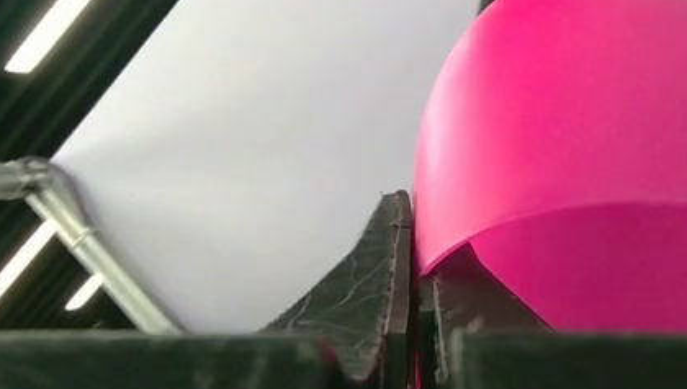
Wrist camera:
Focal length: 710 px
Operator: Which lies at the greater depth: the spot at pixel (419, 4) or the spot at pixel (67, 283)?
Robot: The spot at pixel (67, 283), it's more distant.
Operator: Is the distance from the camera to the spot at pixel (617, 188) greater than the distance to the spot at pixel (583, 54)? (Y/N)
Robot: N
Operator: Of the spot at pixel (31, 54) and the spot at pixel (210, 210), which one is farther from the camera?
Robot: That would be the spot at pixel (31, 54).
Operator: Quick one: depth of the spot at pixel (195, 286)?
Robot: The camera is 86.9cm from the spot at pixel (195, 286).
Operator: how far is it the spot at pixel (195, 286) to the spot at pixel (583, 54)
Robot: Around 79.6cm.
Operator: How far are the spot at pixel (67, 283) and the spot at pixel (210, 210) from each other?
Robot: Close to 318.1cm.
